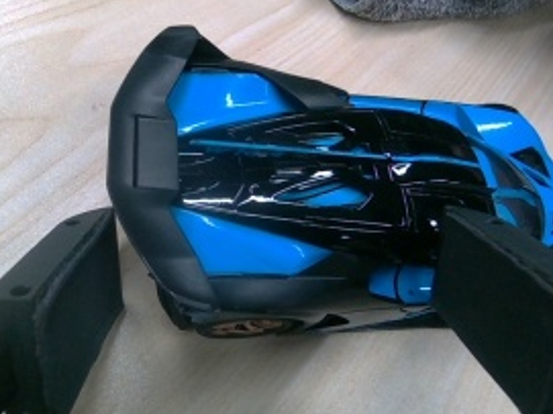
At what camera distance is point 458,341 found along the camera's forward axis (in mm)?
134

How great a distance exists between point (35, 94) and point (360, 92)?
0.370ft

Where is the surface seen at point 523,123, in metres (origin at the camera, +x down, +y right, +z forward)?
(-0.024, 0.070, 0.134)

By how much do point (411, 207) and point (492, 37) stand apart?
0.584 feet

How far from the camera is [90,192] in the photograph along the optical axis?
0.367 ft

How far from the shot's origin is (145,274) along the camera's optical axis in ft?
0.35

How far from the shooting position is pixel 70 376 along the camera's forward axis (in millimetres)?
69

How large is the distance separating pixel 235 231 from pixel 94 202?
0.04 metres

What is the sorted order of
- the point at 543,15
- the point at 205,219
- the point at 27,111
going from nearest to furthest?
the point at 205,219 → the point at 27,111 → the point at 543,15

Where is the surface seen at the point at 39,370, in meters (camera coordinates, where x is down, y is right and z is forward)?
(0.023, -0.034, 0.060)

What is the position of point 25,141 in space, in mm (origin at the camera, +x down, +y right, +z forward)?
(-17, -67, 111)

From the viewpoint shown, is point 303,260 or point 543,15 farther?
point 543,15

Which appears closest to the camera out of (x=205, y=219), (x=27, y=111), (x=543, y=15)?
(x=205, y=219)

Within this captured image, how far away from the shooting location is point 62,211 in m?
0.11

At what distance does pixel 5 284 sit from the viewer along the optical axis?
0.203ft

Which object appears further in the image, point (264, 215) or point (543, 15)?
point (543, 15)

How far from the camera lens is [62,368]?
66 millimetres

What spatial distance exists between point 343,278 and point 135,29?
0.11 m

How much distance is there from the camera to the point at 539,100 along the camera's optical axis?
0.704 ft

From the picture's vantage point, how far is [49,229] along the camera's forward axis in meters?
0.10

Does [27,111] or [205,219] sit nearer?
[205,219]

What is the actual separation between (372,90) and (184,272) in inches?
4.78
